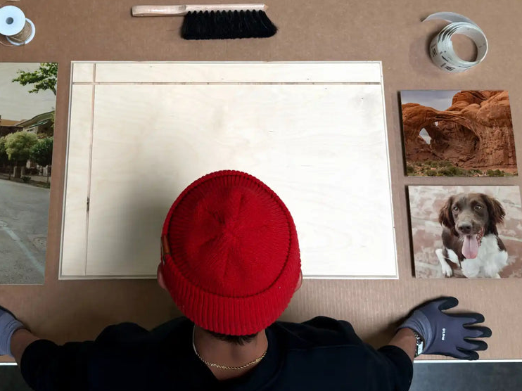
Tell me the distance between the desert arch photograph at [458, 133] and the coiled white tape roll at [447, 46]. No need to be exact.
The desert arch photograph at [458, 133] and the coiled white tape roll at [447, 46] sit about 0.21 m from each other.
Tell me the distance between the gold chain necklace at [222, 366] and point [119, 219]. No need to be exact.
The gold chain necklace at [222, 366] and point [119, 219] sit about 0.46 m from each other.
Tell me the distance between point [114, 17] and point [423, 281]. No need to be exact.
Point [114, 17] and point [423, 281] sit about 0.98 m from each other.
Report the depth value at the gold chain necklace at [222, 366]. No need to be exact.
Measured from the camera, the gold chain necklace at [222, 366] is 0.69 m away.
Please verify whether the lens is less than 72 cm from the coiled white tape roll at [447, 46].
no
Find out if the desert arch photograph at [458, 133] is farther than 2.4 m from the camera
no
